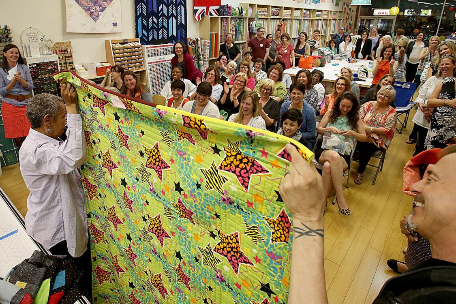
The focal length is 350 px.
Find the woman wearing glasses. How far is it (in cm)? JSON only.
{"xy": [376, 127], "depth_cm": 393.2}
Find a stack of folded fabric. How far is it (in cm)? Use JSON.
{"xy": [37, 288], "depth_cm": 187.3}
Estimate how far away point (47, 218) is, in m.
2.08
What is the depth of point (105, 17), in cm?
479.8
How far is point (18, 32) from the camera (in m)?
3.90
